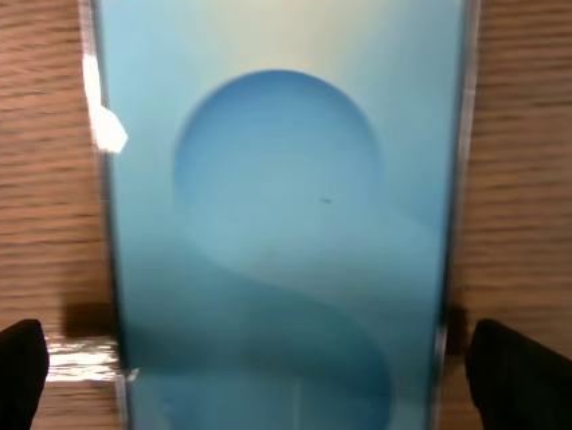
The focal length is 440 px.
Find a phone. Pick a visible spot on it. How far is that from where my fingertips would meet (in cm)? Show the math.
Where the fingertips would meet: pixel (256, 343), depth ~ 9.5 cm
Phone: pixel (279, 73), depth ~ 8.1 cm
Forward = object depth - fingertip depth = 8.1 - 9.5 = -1.4 cm
Right of the fingertips ~ 0.4 cm
Down from the fingertips ~ -5.5 cm
Total distance = sqrt(forward**2 + right**2 + down**2) = sqrt((-1.4)**2 + 0.4**2 + (-5.5)**2) = 5.7 cm
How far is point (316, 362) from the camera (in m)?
0.094
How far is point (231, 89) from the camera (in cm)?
8.2
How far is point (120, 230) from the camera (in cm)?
9.0
